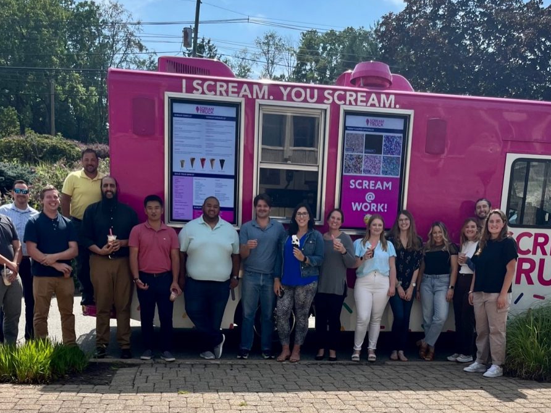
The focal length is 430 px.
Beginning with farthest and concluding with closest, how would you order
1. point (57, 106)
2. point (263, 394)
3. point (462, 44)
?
point (57, 106) > point (462, 44) > point (263, 394)

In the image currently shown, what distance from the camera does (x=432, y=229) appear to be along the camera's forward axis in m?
5.00

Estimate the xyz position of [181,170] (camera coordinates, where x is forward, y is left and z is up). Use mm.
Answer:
(4793, 1034, 402)

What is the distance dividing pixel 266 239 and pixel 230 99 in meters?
1.59

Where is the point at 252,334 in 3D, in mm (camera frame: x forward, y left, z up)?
(4920, 260, -1447)

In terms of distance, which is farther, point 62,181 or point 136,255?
point 62,181

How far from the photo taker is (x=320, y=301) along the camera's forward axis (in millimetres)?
4899

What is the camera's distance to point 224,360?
4885 mm

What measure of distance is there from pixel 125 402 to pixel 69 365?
90 centimetres

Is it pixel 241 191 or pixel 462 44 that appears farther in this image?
pixel 462 44

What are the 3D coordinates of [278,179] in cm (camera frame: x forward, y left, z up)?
(496, -3, 31)

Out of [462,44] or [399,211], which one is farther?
[462,44]

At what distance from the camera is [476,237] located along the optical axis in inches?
195

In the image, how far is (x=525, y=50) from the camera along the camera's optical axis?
2235 cm

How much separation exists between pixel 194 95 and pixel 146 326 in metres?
2.57

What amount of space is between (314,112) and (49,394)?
3.72 metres

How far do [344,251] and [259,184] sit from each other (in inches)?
47.3

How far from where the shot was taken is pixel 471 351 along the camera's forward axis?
200 inches

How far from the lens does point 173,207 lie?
4.82 meters

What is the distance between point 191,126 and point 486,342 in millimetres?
4023

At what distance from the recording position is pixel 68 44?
4077cm

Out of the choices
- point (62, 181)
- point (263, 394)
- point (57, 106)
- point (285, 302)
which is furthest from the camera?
point (57, 106)

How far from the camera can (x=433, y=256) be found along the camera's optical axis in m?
5.00
